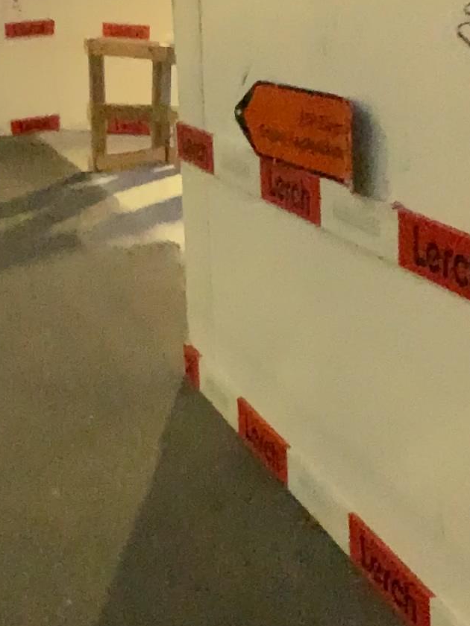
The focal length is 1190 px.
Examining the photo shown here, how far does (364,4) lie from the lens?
120 inches

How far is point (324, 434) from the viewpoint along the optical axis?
372 centimetres

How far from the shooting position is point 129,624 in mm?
3342

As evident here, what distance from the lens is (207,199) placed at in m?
4.49

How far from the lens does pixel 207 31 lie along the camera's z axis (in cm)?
424

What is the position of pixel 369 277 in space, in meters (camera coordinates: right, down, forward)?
(0.37, -0.10, 3.27)

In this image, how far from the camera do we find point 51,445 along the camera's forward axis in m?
4.52

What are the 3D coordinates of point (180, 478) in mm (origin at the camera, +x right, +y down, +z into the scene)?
(-193, 576, 4209)

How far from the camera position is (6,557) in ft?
12.3

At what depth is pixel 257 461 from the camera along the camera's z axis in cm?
431

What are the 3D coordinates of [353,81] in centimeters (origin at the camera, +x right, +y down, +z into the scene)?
(32, -63, 320)

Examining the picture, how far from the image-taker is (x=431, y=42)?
2.75m
